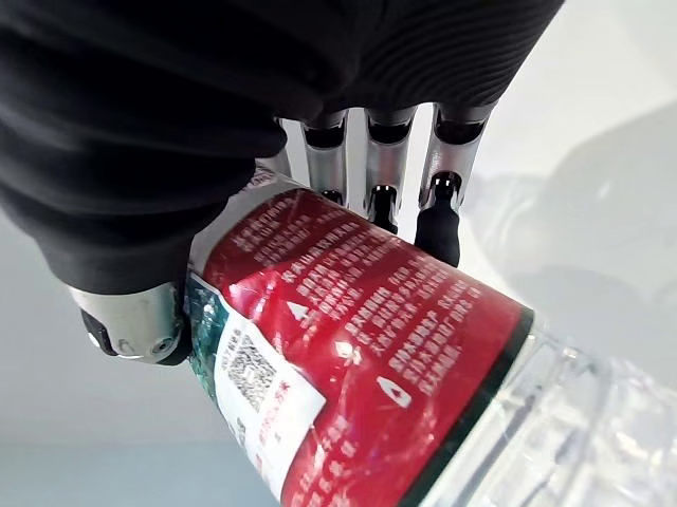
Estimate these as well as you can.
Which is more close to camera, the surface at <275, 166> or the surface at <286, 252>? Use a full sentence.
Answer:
Checking the surface at <275, 166> against the surface at <286, 252>, the one with less depth is the surface at <286, 252>.
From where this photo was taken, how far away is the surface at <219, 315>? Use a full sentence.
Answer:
The camera's distance to the surface at <219, 315> comes out to 0.08 m.
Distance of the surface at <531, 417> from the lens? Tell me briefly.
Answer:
The surface at <531, 417> is at a depth of 0.06 m.
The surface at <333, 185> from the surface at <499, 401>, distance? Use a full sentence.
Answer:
In the real scene, the surface at <333, 185> and the surface at <499, 401> are separated by 0.11 m, point to point.
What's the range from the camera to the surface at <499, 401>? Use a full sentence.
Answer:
The estimated depth of the surface at <499, 401> from the camera is 0.06 m.
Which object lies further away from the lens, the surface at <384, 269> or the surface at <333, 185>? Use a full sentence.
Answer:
Checking the surface at <384, 269> against the surface at <333, 185>, the farther from the camera turns out to be the surface at <333, 185>.
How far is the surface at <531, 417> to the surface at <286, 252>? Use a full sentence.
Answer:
The straight-line distance between the surface at <531, 417> and the surface at <286, 252> is 0.06 m.
